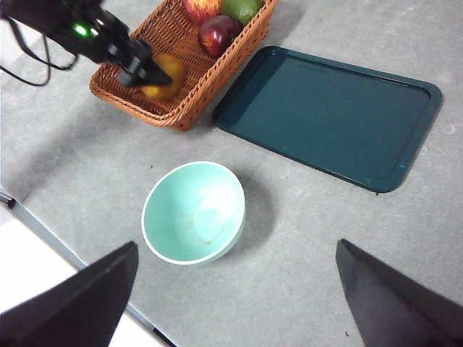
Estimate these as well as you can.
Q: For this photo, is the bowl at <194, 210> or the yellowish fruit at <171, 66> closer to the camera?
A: The bowl is nearer.
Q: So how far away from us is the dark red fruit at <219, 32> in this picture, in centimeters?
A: Roughly 47 centimeters from the viewpoint.
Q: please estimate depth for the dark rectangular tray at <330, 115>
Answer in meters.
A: It's roughly 0.43 meters from the lens.
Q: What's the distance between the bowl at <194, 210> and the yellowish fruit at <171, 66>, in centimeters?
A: Roughly 23 centimeters.
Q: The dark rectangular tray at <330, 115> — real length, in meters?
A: Estimated 0.27 meters.
